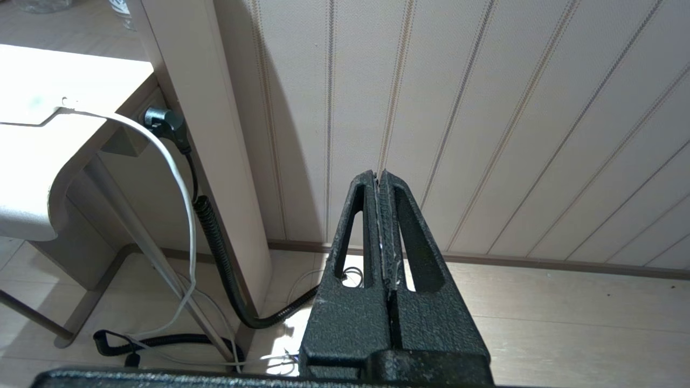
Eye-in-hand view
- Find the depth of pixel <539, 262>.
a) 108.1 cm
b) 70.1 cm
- a
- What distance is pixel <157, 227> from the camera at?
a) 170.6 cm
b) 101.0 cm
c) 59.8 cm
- b
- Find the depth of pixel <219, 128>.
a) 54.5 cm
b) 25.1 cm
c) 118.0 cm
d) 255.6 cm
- a
